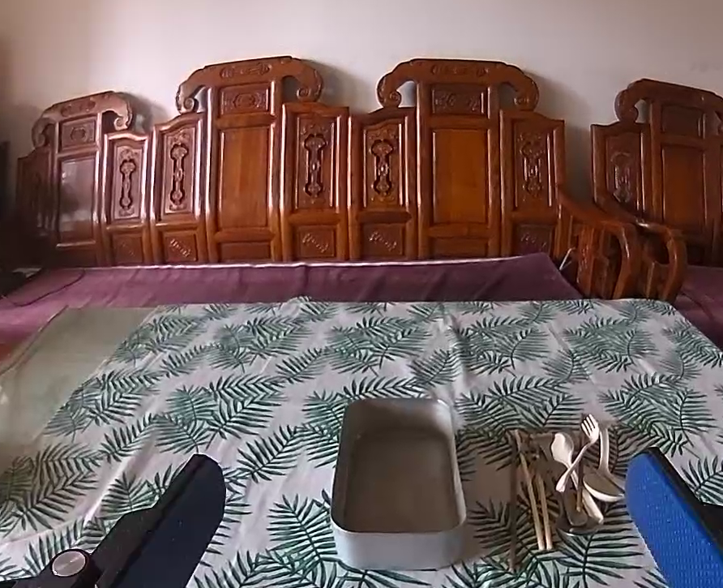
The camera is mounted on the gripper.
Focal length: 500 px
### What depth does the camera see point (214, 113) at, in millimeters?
1591 millimeters

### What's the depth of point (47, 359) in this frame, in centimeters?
81.1 centimeters

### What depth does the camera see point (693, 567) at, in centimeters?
7.1 centimeters

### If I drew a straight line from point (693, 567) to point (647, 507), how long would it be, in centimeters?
2.4 centimeters

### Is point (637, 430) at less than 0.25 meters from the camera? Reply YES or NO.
NO

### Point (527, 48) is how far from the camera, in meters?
1.470 meters

